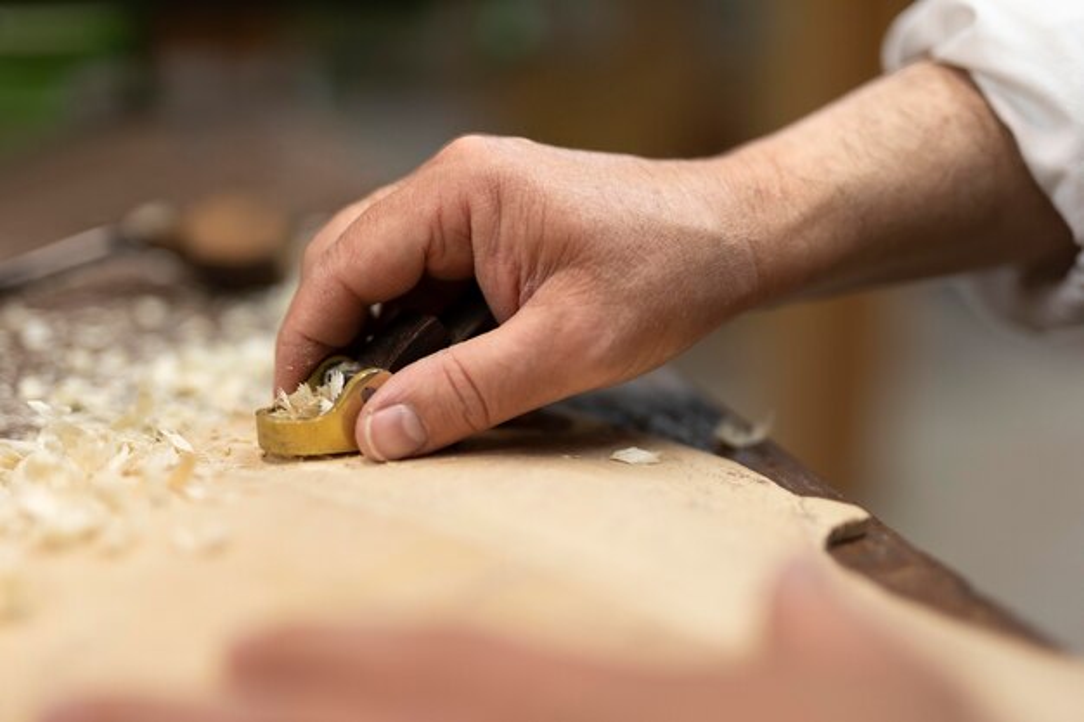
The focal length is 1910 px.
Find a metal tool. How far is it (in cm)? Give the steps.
Location: (369, 374)
Edge pixels: (267, 452), (480, 293)
Apparent span = sqrt((480 - 267)**2 + (452 - 293)**2) = 266 px
Real span ~ 6.3 cm
Distance from the camera = focal length * real span / apparent span = 1910 * 6.3 / 266 = 45.2 cm
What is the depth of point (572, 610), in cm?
35.5
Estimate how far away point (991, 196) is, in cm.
51.0
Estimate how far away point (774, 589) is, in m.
0.365
